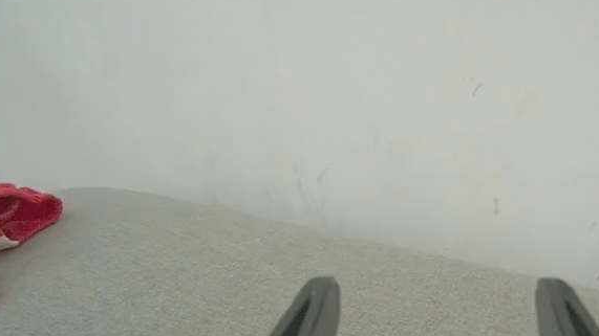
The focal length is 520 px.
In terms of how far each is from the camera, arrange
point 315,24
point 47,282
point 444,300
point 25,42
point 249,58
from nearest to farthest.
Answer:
point 444,300
point 47,282
point 315,24
point 249,58
point 25,42

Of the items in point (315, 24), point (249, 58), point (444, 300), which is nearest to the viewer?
point (444, 300)

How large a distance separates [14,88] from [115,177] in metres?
0.232

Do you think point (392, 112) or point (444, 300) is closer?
point (444, 300)

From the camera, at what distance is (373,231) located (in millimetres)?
658

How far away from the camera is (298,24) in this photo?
626 mm

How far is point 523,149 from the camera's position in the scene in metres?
0.502

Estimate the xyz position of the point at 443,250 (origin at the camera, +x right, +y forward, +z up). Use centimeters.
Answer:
(16.9, 60.2, -9.5)

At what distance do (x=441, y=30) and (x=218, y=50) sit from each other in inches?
11.76

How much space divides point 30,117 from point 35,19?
0.186 m

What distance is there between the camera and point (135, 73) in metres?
0.822

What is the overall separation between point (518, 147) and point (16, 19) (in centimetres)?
78.5

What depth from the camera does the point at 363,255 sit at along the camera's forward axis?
461 mm

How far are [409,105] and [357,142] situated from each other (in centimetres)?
8.8

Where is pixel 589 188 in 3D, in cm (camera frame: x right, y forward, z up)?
(28.3, 46.9, -1.4)

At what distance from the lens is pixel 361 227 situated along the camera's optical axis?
66.8 cm

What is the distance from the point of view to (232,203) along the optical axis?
0.802 metres

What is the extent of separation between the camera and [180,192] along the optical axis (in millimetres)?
863

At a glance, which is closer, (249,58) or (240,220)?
(240,220)

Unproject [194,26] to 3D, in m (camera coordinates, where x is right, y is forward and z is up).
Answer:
(-0.118, 0.725, 0.167)

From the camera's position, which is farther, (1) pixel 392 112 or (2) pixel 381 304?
(1) pixel 392 112

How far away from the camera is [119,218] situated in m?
0.598

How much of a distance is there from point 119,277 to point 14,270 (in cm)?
10.0
